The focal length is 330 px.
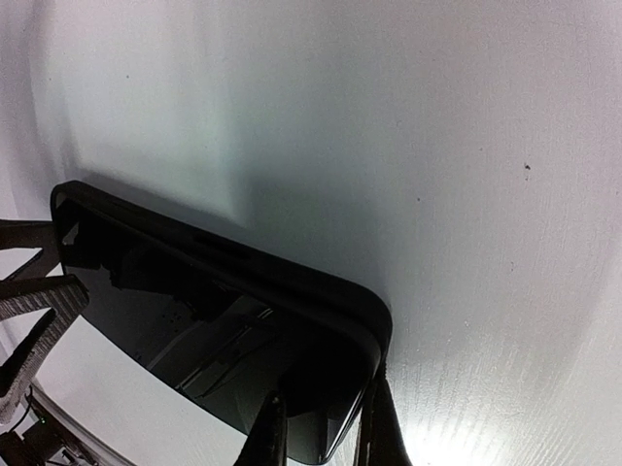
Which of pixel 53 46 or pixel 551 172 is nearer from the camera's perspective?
pixel 551 172

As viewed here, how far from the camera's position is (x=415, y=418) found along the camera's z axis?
97 mm

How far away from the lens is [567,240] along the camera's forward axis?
0.062 meters

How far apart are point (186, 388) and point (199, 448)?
0.083 meters

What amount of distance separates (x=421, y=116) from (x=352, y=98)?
0.016 metres

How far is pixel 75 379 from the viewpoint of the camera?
0.242 metres

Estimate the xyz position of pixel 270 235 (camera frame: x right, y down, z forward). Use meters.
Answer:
(-0.009, 0.000, 0.093)

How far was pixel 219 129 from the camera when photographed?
0.088 meters

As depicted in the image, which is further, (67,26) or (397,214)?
(67,26)

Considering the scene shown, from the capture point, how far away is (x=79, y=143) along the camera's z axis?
0.381 feet

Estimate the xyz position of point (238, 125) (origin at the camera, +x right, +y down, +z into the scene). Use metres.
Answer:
(-0.017, -0.029, 0.085)

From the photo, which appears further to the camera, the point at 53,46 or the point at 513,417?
the point at 53,46

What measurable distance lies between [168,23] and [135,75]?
0.022m

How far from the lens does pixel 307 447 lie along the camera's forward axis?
10.5cm

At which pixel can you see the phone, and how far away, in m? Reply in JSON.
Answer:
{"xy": [195, 331], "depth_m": 0.106}

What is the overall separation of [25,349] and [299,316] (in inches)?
4.53

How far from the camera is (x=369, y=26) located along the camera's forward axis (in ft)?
0.208

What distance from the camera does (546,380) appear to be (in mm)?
74
